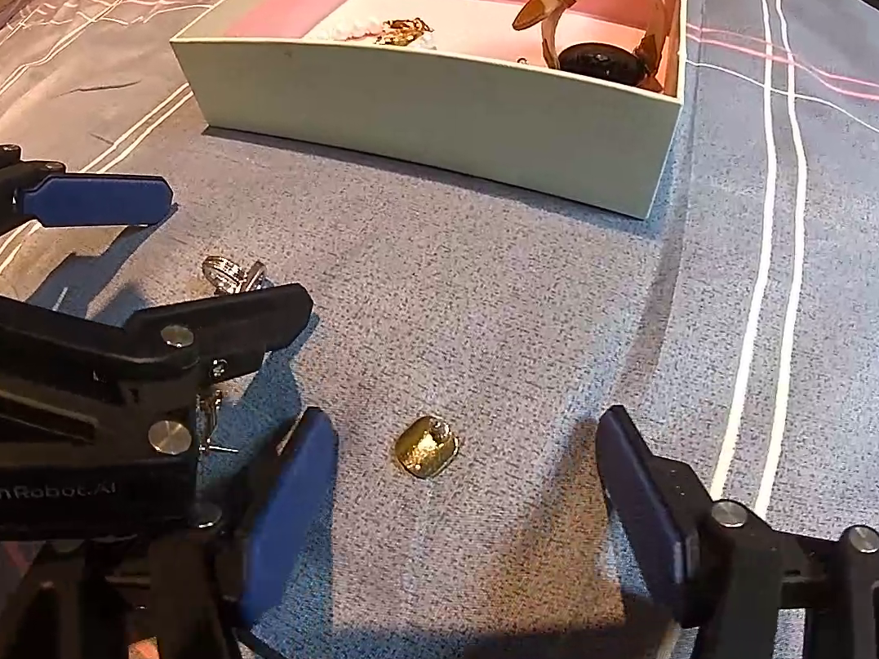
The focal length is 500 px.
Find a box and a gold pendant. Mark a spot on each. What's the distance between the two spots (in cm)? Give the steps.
Box: pixel (432, 109), depth ≈ 15.7 cm
Gold pendant: pixel (425, 447), depth ≈ 11.7 cm
Offset in the image plane ≈ 9.7 cm
Depth offset = 15.7 - 11.7 = 4.0 cm
Total distance = √(offset in the image plane² + depth offset²) = √(9.7² + 4.0²) = 10.5 cm
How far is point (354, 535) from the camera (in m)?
0.106
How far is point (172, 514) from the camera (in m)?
0.064
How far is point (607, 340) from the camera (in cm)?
13.5
